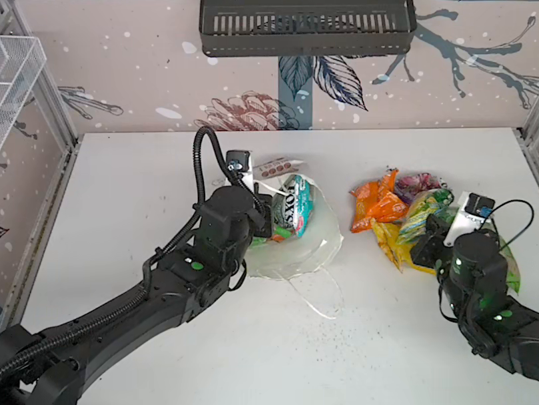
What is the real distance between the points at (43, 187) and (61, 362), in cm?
84.1
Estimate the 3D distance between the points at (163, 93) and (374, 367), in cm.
76.6
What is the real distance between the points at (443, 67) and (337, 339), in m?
0.666
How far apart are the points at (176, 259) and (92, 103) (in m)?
0.714
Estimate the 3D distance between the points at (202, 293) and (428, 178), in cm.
61.1
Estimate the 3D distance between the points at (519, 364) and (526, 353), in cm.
2.4
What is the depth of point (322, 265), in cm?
86.0
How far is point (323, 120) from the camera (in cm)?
124.3
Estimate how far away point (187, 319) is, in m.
0.589
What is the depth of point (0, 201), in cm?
99.2
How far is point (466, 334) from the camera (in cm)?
65.0
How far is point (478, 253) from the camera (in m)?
0.640
